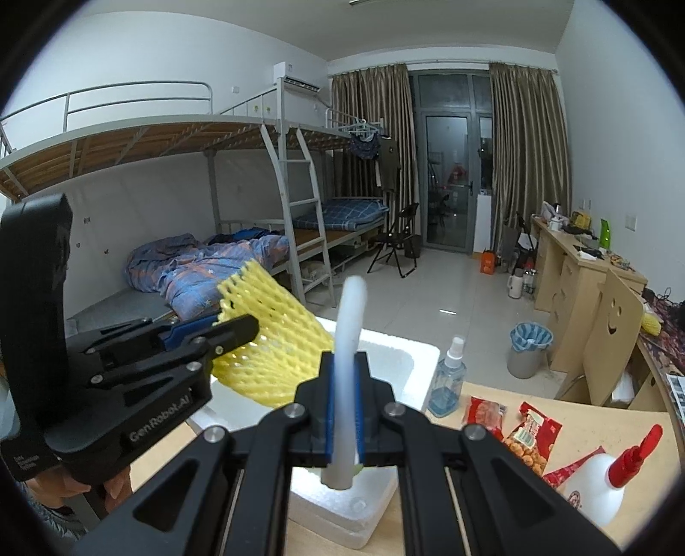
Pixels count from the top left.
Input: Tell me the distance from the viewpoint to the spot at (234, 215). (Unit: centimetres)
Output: about 244cm
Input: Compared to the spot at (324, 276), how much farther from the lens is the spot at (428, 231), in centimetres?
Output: about 148cm
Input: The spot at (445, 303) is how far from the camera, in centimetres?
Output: about 215cm
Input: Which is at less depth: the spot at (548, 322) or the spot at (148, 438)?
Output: the spot at (148, 438)
